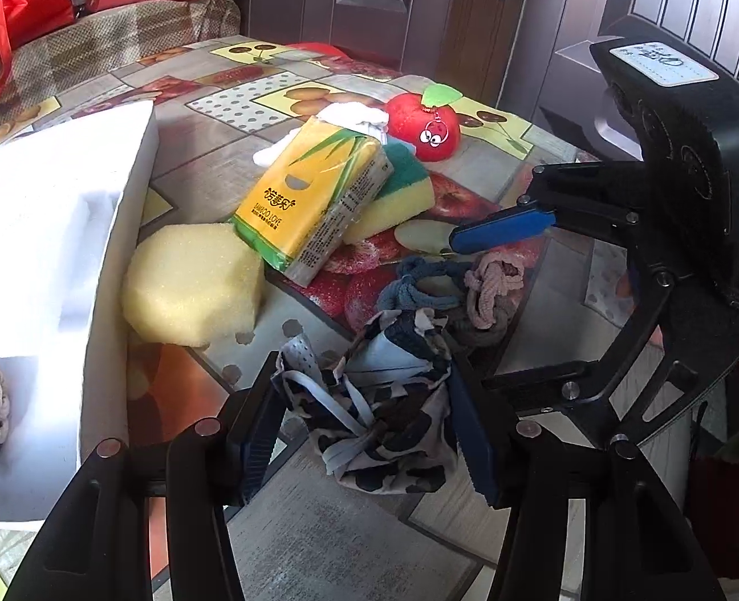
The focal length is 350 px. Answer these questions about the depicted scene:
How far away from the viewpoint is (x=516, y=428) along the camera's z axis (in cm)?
7.7

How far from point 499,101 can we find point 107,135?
554 mm

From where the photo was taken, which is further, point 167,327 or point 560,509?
point 167,327

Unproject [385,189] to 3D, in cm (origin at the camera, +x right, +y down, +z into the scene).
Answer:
(0.8, -5.6, 17.2)

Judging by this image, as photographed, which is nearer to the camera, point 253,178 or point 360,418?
point 360,418

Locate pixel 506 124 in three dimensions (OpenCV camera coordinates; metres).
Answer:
(0.162, -0.204, 0.353)

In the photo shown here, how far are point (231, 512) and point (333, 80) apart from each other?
0.444 m

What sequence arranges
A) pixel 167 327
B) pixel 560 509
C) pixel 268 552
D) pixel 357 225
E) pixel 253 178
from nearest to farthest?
1. pixel 560 509
2. pixel 268 552
3. pixel 167 327
4. pixel 357 225
5. pixel 253 178

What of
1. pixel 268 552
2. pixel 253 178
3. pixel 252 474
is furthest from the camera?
pixel 253 178

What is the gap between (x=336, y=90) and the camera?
1.161 ft

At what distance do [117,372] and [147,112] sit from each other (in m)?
0.221

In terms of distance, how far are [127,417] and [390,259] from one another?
0.150 meters

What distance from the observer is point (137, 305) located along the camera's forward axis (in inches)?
4.66

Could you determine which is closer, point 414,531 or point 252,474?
point 252,474

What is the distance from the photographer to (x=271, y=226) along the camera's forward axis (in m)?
0.145

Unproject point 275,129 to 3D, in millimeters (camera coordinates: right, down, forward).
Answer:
(-84, -151, 278)

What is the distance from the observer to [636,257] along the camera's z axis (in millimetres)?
117

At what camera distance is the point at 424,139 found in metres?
0.243

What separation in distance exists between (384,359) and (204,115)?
1.023 feet

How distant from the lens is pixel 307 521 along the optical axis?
10.4cm

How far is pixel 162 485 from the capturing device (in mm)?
64

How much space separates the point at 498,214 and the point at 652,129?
96 millimetres

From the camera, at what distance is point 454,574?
9.5 cm
